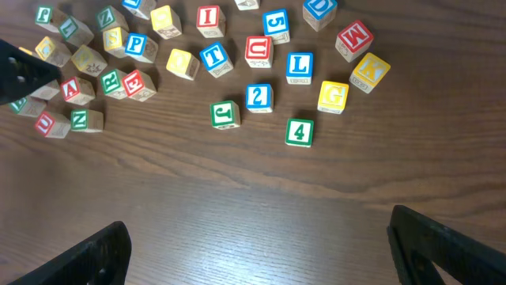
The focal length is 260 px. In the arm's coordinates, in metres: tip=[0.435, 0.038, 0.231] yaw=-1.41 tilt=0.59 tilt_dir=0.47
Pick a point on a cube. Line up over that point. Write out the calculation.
Cube: at (225, 117)
Spot straight below the gripper: (289, 193)
Offset right in the picture: about -0.076 m
Offset up in the picture: about 0.094 m
Picture right, in the arm's axes = (cos(yaw), sin(yaw)) = (cos(-1.41), sin(-1.41)) = (0.160, -0.987)
Picture up, in the arm's axes = (-sin(yaw), cos(yaw)) = (0.987, 0.160)
Move = offset right * picture right + offset up * picture up = -0.076 * (0.160, -0.987) + 0.094 * (0.987, 0.160) = (0.081, 0.090) m
Target = tip + move = (0.435, 0.038) + (0.081, 0.090) = (0.516, 0.128) m
Length of the move = sqrt(0.081^2 + 0.090^2) = 0.121 m
Lined up before the move (within 0.02 m)? 0.121 >= 0.02, so no
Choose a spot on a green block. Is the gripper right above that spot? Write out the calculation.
Green block: at (299, 127)
Spot straight below the gripper: (289, 193)
Offset right in the picture: about 0.014 m
Offset up in the picture: about 0.079 m
Picture right, in the arm's axes = (cos(yaw), sin(yaw)) = (cos(-1.41), sin(-1.41)) = (0.160, -0.987)
Picture up, in the arm's axes = (-sin(yaw), cos(yaw)) = (0.987, 0.160)
Move = offset right * picture right + offset up * picture up = 0.014 * (0.160, -0.987) + 0.079 * (0.987, 0.160) = (0.080, -0.001) m
Target = tip + move = (0.435, 0.038) + (0.080, -0.001) = (0.515, 0.037) m
Length of the move = sqrt(0.080^2 + (-0.001)^2) = 0.080 m
Lined up (within 0.02 m)? 0.080 >= 0.02, so no
